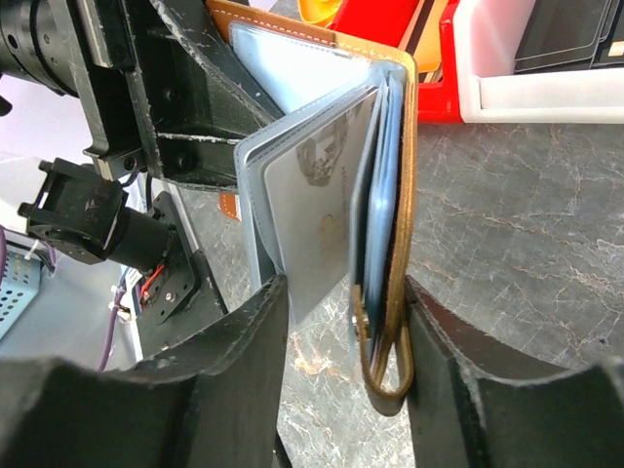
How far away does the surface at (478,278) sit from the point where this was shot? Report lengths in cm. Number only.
26.1

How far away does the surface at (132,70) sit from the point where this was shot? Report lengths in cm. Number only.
16.6

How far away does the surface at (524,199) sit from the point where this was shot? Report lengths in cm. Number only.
26.1

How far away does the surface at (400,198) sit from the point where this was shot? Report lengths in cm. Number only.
11.7

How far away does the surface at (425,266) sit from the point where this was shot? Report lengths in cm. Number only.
29.0

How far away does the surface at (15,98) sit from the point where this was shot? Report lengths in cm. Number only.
64.6

